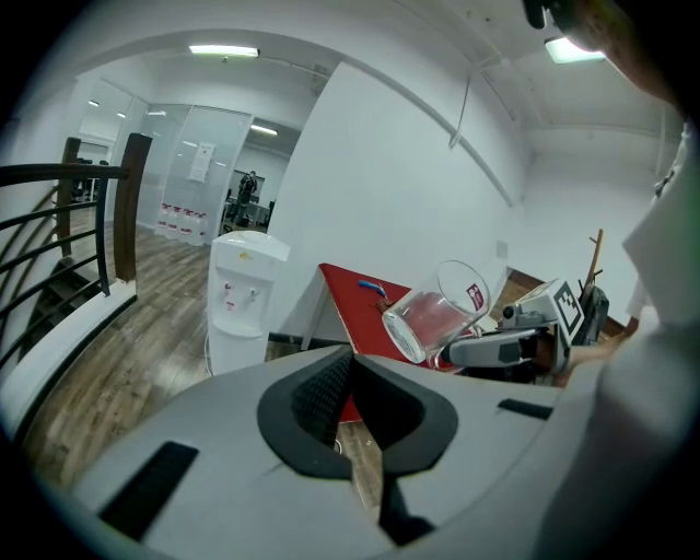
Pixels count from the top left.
<question>Estimate the distance from the camera to the spot at (468,156).</question>
<answer>1100mm.</answer>
<question>depth from camera for the spot at (370,298)</question>
<answer>839mm.</answer>
<question>How far is the spot at (249,183) from me, looking through this camera?</question>
<answer>3767mm.</answer>
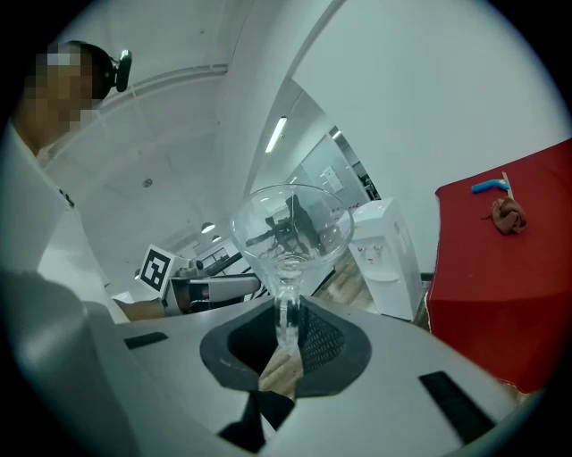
<question>Estimate the distance from the camera to the spot at (396,180).</question>
<answer>758mm.</answer>
<question>depth from camera for the spot at (357,247)</question>
<answer>798mm.</answer>
<question>How far is the spot at (239,159) from me, looking through this camera?</question>
<answer>2351mm.</answer>
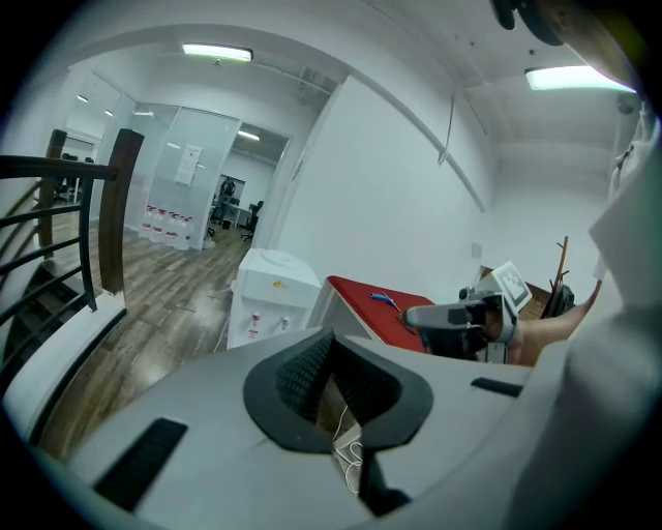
<question>Estimate the distance from the camera to the spot at (275,147).</question>
<answer>3417mm.</answer>
<question>depth from camera for the spot at (441,241)</question>
<answer>1382mm.</answer>
<question>How far is the spot at (220,262) from me, looking through this camera?</question>
<answer>2254mm.</answer>
